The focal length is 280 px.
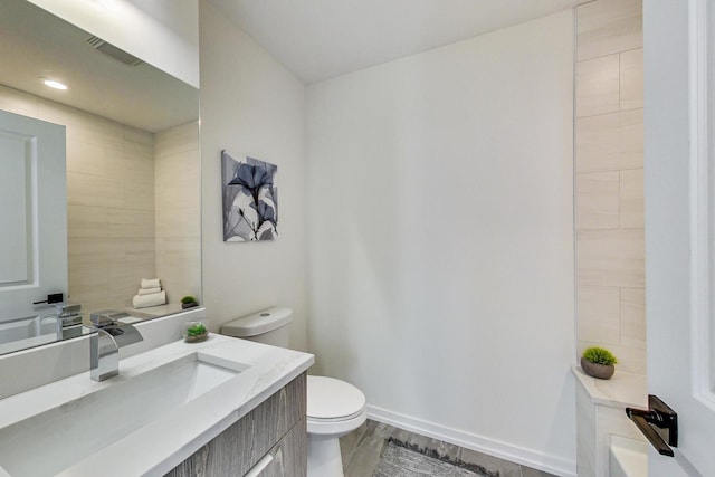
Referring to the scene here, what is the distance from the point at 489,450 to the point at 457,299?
0.88m

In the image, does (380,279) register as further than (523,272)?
Yes

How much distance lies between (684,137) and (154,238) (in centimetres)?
152

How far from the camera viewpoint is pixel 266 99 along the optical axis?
1.80 m

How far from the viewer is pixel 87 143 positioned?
91 cm

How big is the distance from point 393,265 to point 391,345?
55 centimetres

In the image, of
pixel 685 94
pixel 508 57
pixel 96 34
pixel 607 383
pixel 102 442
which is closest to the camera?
pixel 685 94

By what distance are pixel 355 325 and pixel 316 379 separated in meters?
0.53

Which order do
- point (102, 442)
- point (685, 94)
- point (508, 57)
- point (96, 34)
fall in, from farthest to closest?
point (508, 57) → point (96, 34) → point (102, 442) → point (685, 94)

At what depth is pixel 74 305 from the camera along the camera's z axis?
90 centimetres

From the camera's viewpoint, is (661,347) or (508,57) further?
(508,57)

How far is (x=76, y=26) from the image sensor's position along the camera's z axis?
2.87 ft

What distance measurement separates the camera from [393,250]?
1.90m

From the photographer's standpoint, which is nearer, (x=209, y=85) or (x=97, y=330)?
(x=97, y=330)

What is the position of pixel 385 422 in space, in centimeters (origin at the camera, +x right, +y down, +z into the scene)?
(19, 126, 191)

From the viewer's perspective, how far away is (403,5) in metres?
1.45

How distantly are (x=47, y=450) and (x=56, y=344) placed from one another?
0.30 meters

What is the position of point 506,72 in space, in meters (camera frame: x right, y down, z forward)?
(0.85, -0.95, 1.60)

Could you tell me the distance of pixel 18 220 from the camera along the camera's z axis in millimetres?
783

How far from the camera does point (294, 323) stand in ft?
6.70

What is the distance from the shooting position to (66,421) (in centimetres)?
70

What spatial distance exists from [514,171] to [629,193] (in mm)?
520

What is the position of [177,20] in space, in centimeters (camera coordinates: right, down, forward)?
(-73, -88, 113)
